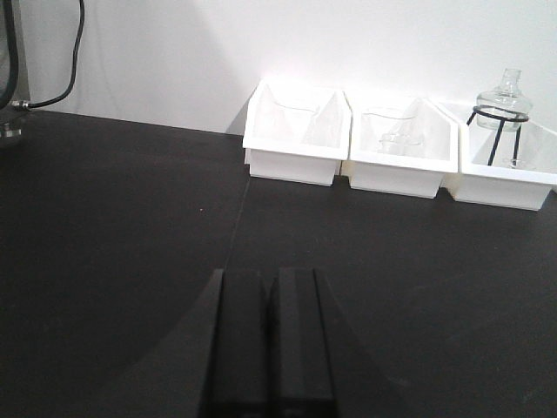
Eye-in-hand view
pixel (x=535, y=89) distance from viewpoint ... 79.0 centimeters
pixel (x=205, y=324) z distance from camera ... 8.9 centimeters
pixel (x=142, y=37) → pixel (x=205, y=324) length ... 80.4 centimeters
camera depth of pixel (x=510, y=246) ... 55.2 centimeters
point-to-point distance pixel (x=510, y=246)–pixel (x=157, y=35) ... 66.8 centimeters
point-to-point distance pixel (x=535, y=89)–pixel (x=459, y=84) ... 13.5 centimeters
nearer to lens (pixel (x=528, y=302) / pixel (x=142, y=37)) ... pixel (x=528, y=302)
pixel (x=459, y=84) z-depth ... 79.9 centimeters
